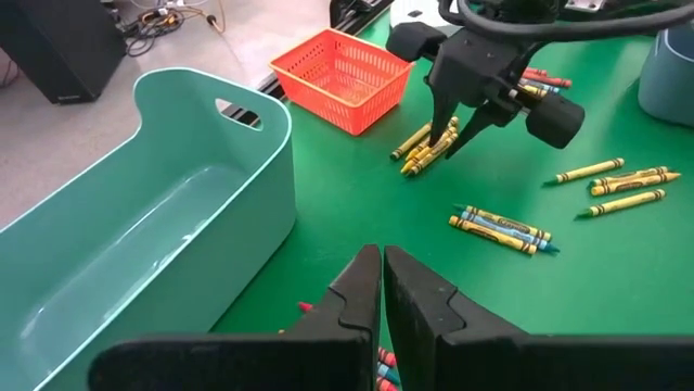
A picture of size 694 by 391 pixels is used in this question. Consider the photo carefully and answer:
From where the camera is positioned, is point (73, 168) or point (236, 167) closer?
point (236, 167)

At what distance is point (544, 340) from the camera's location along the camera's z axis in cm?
3.5

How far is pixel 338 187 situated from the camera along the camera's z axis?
0.38 m

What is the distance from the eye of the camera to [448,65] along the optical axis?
267 mm

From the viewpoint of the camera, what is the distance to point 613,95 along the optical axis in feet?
1.44

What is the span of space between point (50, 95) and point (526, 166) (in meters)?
2.55

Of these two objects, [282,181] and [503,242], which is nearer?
[282,181]

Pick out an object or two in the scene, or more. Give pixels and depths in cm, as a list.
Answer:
- crayons (418, 155): 38.8 cm

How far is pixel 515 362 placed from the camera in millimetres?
37

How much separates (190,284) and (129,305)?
4.4cm

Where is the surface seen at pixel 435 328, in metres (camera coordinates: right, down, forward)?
(0.015, 0.022, 0.060)

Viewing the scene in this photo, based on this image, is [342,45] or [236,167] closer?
[236,167]

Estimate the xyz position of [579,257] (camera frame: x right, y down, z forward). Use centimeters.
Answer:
(20.4, 5.2, 30.9)

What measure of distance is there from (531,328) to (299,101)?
0.35 m

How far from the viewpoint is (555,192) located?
1.160 ft

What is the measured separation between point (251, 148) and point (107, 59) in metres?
2.46

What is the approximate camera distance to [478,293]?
296mm

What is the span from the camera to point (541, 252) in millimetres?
315
